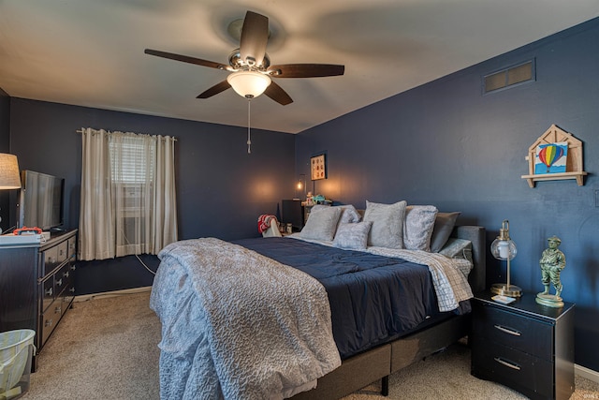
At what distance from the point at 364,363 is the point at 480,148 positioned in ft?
7.21

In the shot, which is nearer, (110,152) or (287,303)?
(287,303)

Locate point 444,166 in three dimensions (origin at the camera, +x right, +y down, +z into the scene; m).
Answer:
(1.52, -0.35, 2.99)

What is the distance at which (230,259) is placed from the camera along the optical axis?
1.99 metres

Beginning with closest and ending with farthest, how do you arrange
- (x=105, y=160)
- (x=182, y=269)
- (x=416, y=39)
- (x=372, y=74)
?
(x=182, y=269) → (x=416, y=39) → (x=372, y=74) → (x=105, y=160)

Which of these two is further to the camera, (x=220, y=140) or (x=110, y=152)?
(x=220, y=140)

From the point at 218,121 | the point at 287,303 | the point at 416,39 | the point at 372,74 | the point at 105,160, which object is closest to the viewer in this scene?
the point at 287,303

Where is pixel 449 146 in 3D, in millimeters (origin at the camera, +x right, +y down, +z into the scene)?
(1551, -551, 2941)

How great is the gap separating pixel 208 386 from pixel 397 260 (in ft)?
5.14

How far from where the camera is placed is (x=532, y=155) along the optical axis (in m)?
2.32

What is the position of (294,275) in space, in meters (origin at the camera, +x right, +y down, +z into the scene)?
(-0.03, 0.44, 1.66)

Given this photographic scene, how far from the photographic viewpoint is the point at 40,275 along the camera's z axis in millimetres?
2334

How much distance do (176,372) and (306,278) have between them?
2.50 ft

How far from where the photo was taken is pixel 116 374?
211 centimetres

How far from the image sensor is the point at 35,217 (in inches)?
109

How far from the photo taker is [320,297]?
4.99 feet

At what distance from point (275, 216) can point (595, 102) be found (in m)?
4.10

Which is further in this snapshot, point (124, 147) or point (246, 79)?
point (124, 147)

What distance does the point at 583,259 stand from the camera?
6.84ft

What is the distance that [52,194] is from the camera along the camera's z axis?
3.20 m

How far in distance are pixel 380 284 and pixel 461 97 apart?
2.16 meters

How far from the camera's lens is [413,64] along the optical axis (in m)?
2.67

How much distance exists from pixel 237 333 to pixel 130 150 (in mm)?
3664
